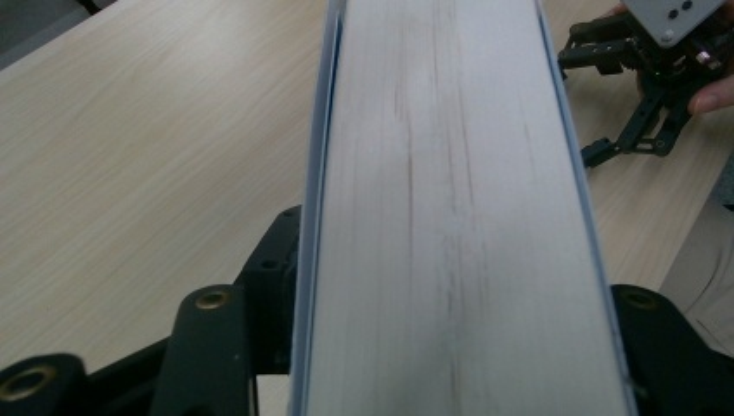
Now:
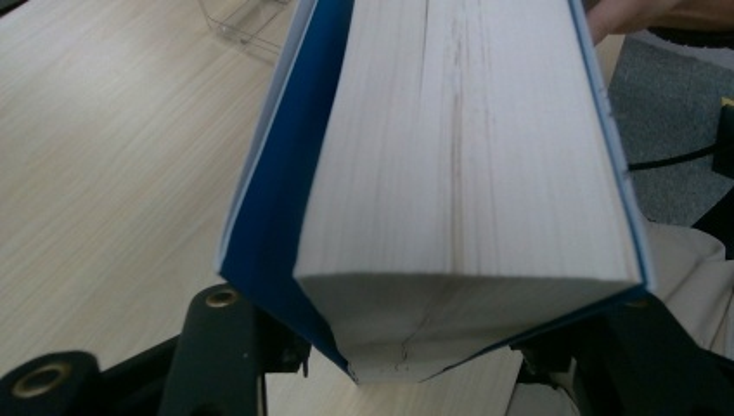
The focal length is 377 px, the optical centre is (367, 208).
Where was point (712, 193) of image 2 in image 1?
out of view
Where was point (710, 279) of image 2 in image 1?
out of view
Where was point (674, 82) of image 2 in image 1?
out of view
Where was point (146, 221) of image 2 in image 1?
[282, 161]
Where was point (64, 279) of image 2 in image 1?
[211, 201]
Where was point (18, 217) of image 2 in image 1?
[177, 142]
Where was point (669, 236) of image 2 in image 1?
out of view
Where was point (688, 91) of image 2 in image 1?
out of view
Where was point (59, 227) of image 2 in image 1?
[209, 156]
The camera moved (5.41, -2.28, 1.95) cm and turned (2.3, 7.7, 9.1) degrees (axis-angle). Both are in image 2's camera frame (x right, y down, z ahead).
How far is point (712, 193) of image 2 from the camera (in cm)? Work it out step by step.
In image 1: out of view, so can't triangulate
Depth by eye ≈ 118.1 cm
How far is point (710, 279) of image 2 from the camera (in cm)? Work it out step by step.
In image 1: out of view, so can't triangulate
Depth by eye ≈ 33.5 cm
